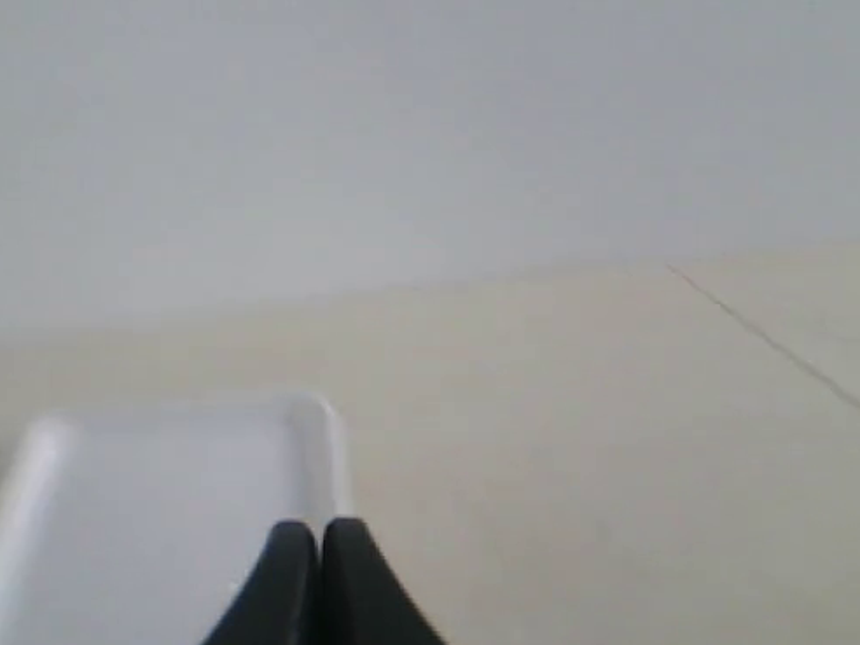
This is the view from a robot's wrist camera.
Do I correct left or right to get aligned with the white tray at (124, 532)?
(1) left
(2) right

1

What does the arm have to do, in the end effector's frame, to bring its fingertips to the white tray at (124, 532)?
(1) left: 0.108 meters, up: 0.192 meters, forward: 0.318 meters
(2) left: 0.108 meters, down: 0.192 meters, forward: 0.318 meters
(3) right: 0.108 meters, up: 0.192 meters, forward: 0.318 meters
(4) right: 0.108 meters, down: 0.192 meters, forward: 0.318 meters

2

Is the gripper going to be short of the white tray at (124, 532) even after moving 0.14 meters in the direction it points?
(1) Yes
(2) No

1

